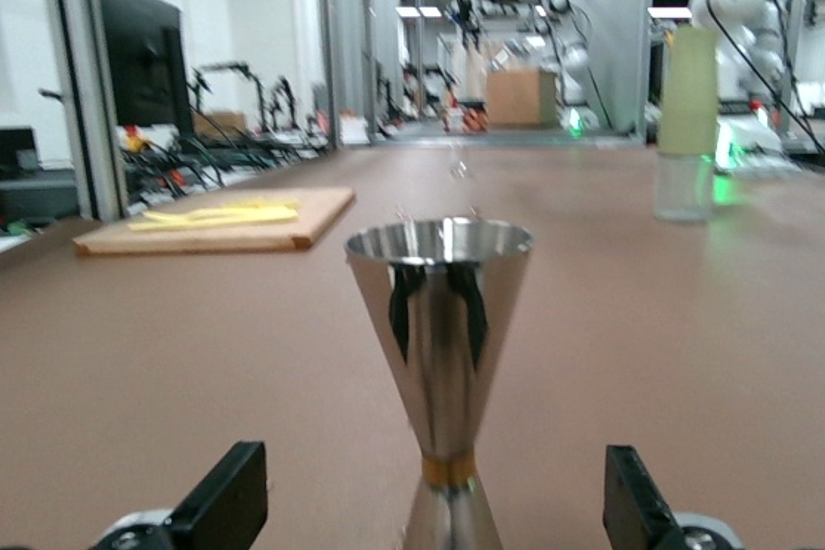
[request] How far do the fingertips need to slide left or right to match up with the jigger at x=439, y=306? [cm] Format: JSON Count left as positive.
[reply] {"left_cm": -0.2}
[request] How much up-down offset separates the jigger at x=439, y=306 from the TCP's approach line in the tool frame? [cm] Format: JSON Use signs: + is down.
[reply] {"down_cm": -4.9}
